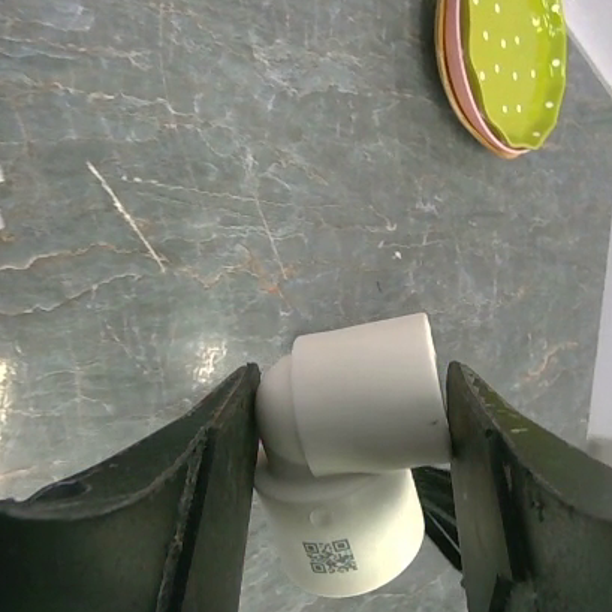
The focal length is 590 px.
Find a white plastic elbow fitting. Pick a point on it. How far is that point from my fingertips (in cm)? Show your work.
Where the fingertips would meet: pixel (355, 372), depth ~ 14.9 cm
White plastic elbow fitting: pixel (350, 415), depth ~ 12.2 cm
Ahead = object depth - fingertip depth = 12.2 - 14.9 = -2.7 cm
Right of the fingertips ~ -0.1 cm
Down from the fingertips ~ 0.6 cm
Straight-line distance = sqrt(ahead**2 + right**2 + down**2) = sqrt((-2.7)**2 + (-0.1)**2 + 0.6**2) = 2.8 cm
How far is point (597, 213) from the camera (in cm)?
82.7
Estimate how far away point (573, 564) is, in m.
0.063
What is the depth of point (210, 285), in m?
0.343
